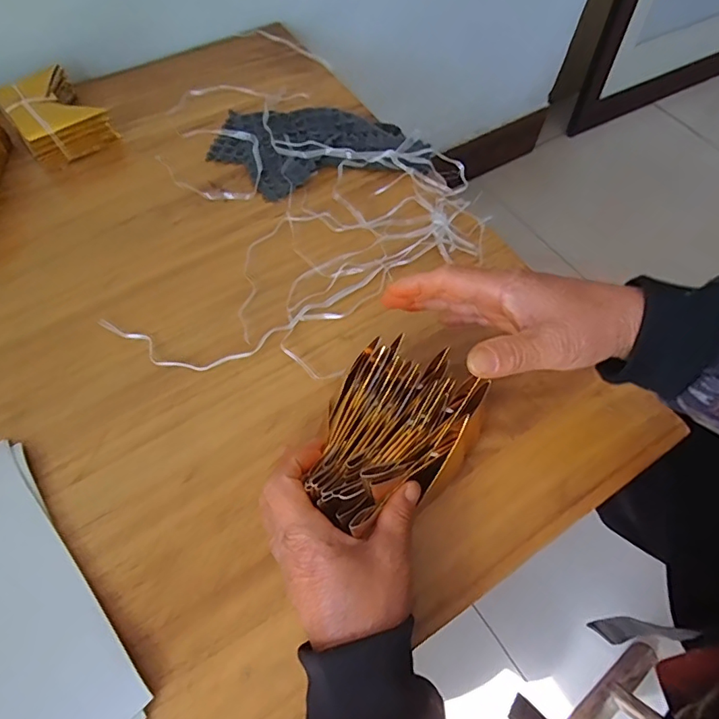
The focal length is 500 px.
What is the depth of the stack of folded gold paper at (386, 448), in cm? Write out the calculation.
Opposite edges: (448, 348), (342, 531)
Real span ≈ 13.7 cm
Span in the image = sqrt((448 - 342)^2 + (531 - 348)^2) = 211 px
Depth = focal length * real span / span in the image = 500 * 13.7 / 211 = 32.5 cm
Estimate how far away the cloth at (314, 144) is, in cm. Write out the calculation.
Opposite edges: (206, 158), (429, 145)
Real span ≈ 23.4 cm
Span in the image = sqrt((429 - 206)^2 + (158 - 145)^2) = 223 px
Depth = focal length * real span / span in the image = 500 * 23.4 / 223 = 52.5 cm
